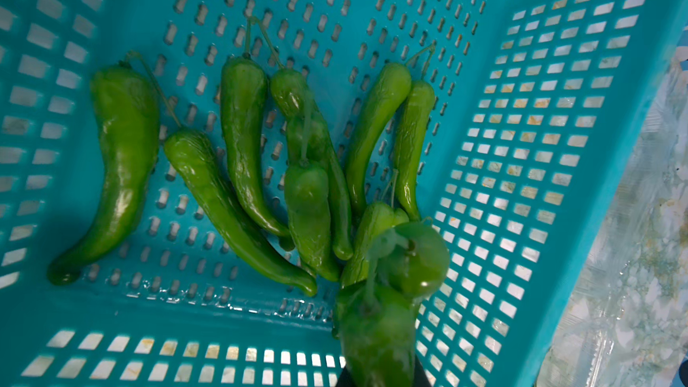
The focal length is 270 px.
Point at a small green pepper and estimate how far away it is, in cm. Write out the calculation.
Pixel: (124, 97)
Edges: (91, 263), (134, 71)
Span in pixels = √((134 − 91)² + (263 − 71)²) = 197 px
Real span ≈ 9.1 cm
Distance = focal length × real span ÷ span in pixels = 270 × 9.1 ÷ 197 = 12.5 cm
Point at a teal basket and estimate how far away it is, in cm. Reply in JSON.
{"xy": [173, 363], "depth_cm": 14.4}
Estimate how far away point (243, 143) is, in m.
0.147
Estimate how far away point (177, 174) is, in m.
0.151
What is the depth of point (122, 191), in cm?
12.7
